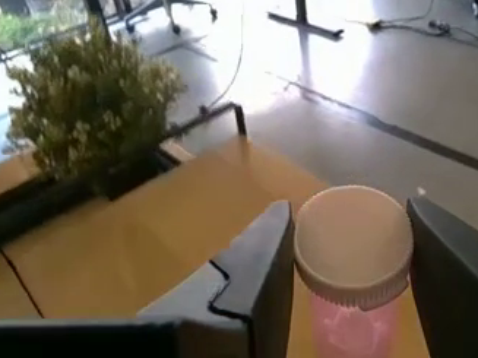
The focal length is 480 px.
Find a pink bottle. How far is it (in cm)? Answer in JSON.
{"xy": [353, 244], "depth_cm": 9.4}
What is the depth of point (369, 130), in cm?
216.6
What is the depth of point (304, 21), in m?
3.249
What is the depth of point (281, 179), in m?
0.368
